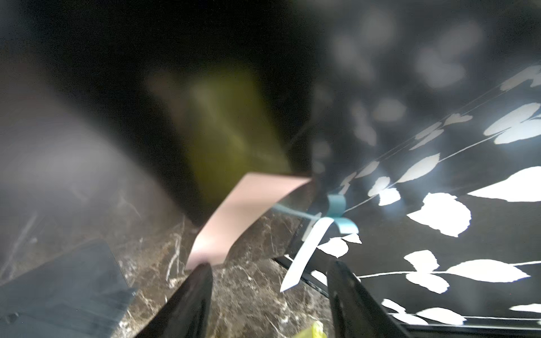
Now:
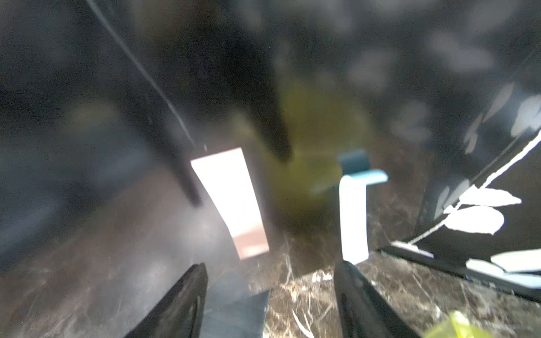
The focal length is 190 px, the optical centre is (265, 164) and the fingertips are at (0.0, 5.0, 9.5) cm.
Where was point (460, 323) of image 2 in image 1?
[318, 332]
